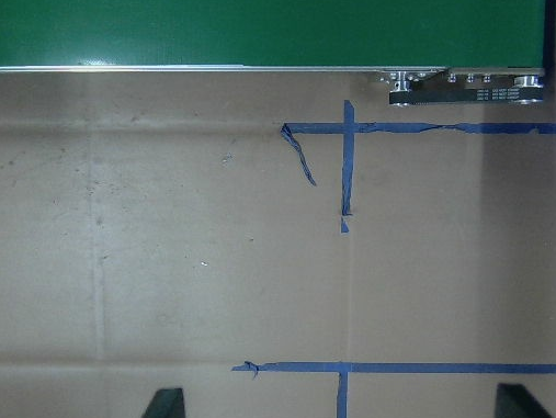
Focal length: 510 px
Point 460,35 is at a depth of 405mm.
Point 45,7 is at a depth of 421mm.
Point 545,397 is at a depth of 502mm.
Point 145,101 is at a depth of 492mm.
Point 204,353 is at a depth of 515mm.
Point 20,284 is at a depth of 516mm.
